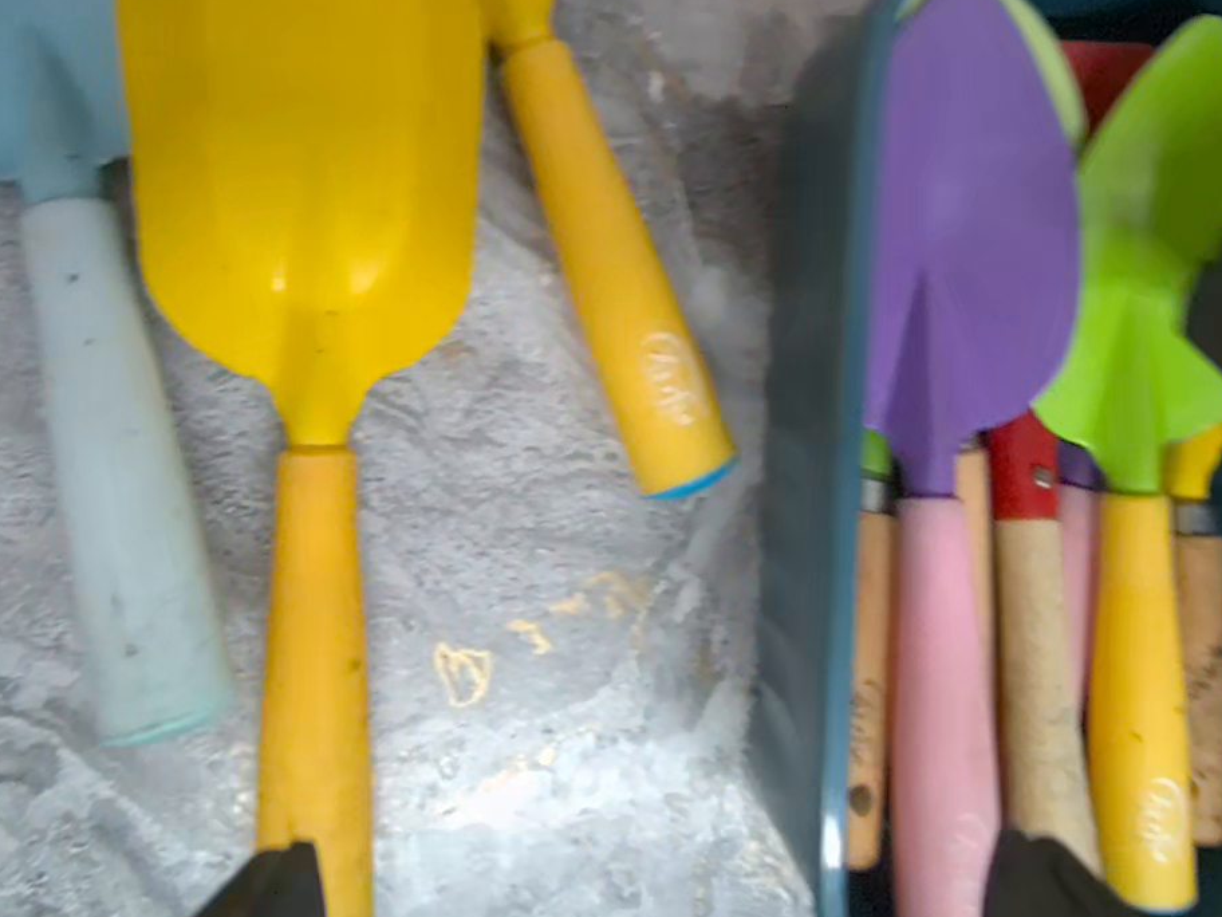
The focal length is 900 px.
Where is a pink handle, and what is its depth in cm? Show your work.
Location: (941, 662)
Edge pixels: (894, 740), (996, 740)
Span in the image = 996 - 894 = 102 px
Actual span ≈ 2.3 cm
Distance = focal length · actual span / span in the image = 900 · 2.3 / 102 = 20.3 cm
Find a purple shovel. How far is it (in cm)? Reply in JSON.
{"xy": [977, 204], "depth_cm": 21.3}
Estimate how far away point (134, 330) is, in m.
0.184
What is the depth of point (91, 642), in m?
0.169
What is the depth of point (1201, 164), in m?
0.219
